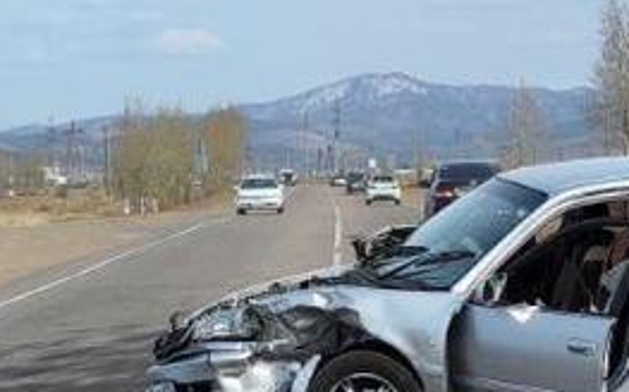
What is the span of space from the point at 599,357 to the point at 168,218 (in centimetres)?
5640

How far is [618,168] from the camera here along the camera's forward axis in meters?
9.42

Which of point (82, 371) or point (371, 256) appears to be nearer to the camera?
point (371, 256)

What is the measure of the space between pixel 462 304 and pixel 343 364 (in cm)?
70

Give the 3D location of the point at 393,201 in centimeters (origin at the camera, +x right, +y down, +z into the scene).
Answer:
(330, 25, 7001)

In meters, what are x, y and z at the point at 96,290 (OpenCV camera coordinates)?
(-3.10, 1.35, 23.96)

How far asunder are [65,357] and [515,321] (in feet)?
23.0

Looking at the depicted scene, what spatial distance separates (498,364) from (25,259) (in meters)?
27.4

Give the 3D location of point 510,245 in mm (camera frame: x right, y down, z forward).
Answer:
(1031, 257, 8772)

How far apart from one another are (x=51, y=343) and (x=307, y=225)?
99.7ft

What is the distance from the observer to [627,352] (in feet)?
28.6

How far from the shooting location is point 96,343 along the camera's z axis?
15.9 meters

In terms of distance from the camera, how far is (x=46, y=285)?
25.9m

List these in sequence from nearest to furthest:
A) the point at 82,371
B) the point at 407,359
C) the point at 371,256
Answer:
the point at 407,359 < the point at 371,256 < the point at 82,371

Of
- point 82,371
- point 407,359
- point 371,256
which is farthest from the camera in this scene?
point 82,371

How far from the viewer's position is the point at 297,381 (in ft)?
28.6

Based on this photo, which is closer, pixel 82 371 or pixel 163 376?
pixel 163 376

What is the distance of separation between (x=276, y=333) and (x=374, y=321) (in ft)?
1.72

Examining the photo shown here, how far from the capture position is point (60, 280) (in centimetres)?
2691

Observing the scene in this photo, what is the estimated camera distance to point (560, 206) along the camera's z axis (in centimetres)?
889

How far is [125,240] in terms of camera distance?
42.8m

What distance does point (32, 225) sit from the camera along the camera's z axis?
5831cm
